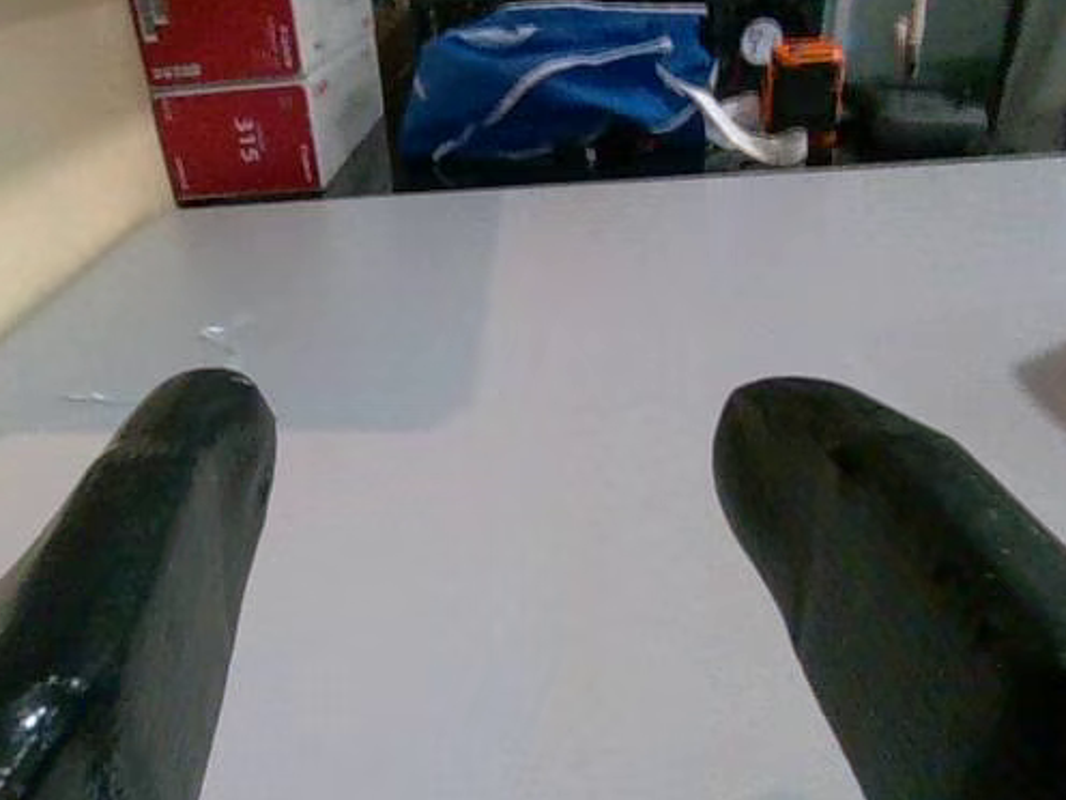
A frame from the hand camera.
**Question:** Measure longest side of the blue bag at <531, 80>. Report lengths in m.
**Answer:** Around 0.29 m

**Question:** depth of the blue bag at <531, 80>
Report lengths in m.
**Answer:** Around 0.75 m

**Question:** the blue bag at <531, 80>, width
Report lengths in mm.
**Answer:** Around 145 mm

